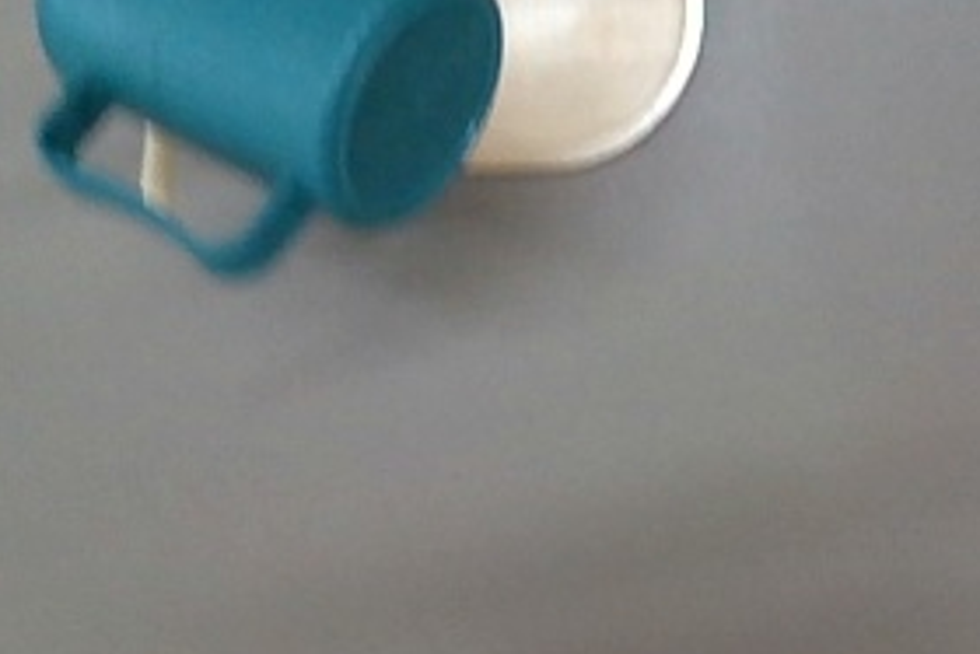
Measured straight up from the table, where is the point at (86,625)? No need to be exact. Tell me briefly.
Its height is 0 cm.
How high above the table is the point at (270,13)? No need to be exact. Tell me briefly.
It's 27 cm up.
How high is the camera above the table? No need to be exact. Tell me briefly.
It's 61 cm up.
